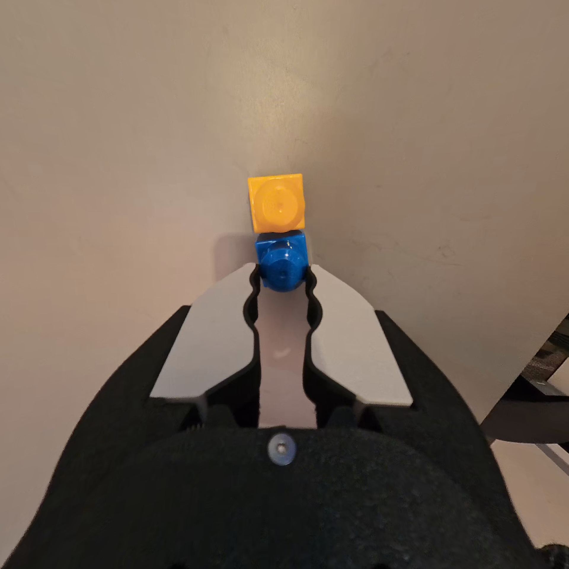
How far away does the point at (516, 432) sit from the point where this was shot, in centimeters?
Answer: 38.8 centimeters
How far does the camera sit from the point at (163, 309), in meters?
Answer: 0.198 meters
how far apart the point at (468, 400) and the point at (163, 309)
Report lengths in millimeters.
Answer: 339 millimeters
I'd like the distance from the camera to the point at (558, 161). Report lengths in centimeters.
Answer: 18.2 centimeters
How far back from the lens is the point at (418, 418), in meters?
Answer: 0.059 meters
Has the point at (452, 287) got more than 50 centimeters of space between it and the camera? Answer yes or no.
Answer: no
